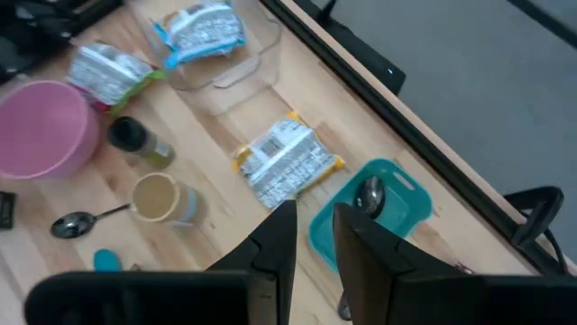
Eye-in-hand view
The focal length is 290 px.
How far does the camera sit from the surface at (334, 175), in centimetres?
45 centimetres

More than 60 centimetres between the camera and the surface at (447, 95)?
yep

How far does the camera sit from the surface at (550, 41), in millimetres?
1435 millimetres

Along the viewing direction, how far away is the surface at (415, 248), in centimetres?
7 centimetres

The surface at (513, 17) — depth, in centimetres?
148 centimetres

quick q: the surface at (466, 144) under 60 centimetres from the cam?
nope

